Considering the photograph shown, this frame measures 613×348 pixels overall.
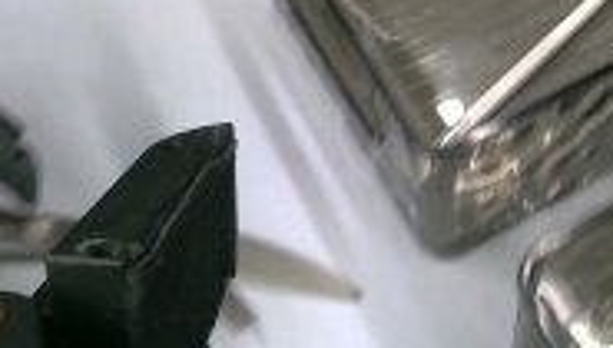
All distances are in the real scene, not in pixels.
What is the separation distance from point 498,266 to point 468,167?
0.060 m

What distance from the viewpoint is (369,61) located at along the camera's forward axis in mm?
207

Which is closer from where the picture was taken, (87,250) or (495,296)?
(87,250)

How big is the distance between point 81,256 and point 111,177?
0.237 metres

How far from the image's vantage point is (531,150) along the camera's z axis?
8.26 inches

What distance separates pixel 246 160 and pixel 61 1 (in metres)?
0.140

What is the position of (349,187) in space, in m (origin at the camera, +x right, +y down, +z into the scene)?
(0.017, 0.005, 0.276)

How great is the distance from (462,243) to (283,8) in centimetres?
12.8

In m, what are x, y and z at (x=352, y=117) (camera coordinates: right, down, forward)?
(0.019, -0.023, 0.291)

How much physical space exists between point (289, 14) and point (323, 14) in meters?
0.068

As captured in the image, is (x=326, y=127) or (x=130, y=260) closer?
(x=130, y=260)

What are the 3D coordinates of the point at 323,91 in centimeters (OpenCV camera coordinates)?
(0.8, -3.5, 30.1)

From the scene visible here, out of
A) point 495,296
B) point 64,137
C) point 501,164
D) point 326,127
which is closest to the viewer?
point 501,164

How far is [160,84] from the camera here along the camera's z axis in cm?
31.9

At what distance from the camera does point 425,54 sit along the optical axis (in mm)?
300

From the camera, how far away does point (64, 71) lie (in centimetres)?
33.4

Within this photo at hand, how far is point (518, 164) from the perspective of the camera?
21.4cm

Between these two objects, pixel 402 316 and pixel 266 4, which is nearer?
pixel 402 316

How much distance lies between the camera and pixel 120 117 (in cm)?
31.4

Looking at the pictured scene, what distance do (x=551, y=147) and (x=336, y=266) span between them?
88mm

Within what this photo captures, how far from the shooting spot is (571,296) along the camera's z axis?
16.7cm

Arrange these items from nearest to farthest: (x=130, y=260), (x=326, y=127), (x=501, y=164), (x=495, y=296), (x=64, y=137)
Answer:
(x=130, y=260)
(x=501, y=164)
(x=495, y=296)
(x=326, y=127)
(x=64, y=137)

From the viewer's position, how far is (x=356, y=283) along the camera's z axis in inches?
10.05
